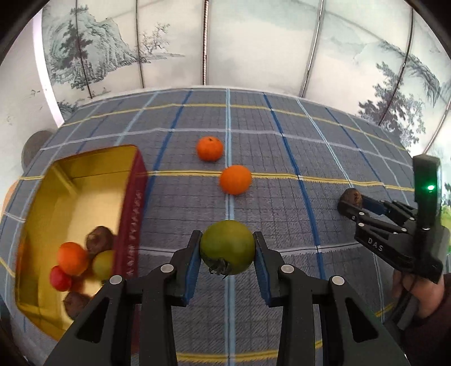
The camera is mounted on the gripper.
Operator: distance from camera to the green tomato? (Unit: mm)
Robot: approx. 92 mm
Operator: What gripper opening do I need for the green tomato? (Unit: mm)
Robot: approx. 34 mm
